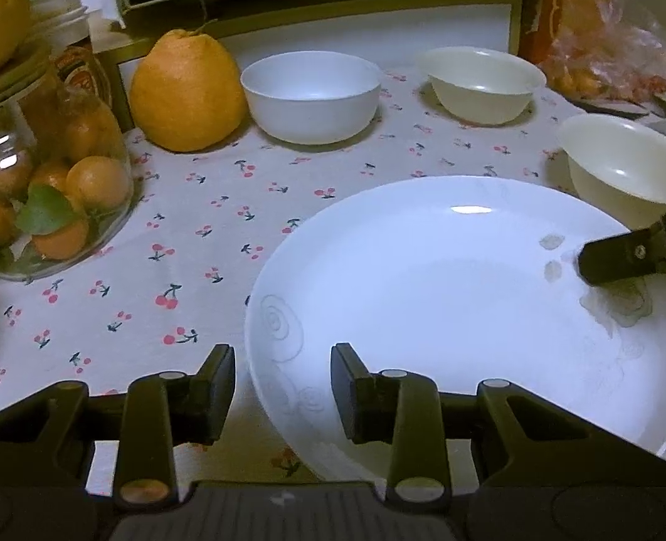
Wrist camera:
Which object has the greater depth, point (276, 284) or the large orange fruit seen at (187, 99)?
large orange fruit seen at (187, 99)
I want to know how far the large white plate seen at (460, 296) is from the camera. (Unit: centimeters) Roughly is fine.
20
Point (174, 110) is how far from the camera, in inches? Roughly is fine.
12
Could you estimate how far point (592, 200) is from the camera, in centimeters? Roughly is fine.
27
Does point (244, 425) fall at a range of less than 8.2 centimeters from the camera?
No
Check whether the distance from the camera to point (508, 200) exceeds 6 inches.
Yes
